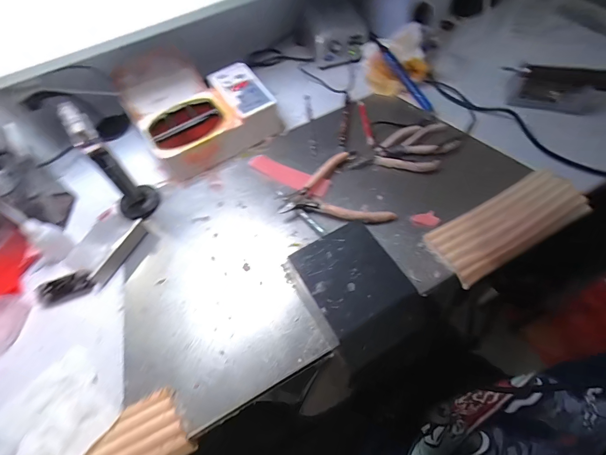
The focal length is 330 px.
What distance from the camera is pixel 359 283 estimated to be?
0.30 metres

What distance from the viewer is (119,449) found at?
12.24 inches

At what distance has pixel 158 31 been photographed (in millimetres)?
479

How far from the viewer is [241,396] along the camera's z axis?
337 millimetres

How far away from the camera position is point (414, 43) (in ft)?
1.93

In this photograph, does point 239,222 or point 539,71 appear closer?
point 239,222

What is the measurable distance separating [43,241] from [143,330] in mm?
179

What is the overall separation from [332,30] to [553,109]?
1.350 feet

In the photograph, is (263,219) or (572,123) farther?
(572,123)

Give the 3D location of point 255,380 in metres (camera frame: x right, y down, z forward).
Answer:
(-0.049, 0.158, 0.341)

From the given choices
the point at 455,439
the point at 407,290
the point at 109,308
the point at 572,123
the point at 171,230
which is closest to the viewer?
the point at 407,290

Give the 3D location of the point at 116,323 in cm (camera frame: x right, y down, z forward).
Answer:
(-21.8, 11.2, 38.6)

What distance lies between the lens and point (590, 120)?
495 millimetres

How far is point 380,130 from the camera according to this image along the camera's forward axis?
1.743ft

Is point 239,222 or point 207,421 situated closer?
point 207,421

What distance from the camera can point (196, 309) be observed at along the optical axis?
0.39m

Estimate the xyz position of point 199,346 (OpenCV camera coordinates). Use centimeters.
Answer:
(-11.4, 13.1, 36.3)

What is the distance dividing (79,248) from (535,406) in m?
0.57

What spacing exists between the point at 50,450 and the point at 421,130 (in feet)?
1.92

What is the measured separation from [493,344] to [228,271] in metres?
0.46

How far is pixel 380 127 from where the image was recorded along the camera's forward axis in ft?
1.74

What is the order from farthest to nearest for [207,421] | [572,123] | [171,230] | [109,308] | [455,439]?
[572,123] → [171,230] → [109,308] → [455,439] → [207,421]

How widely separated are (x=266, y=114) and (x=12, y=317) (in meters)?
0.43
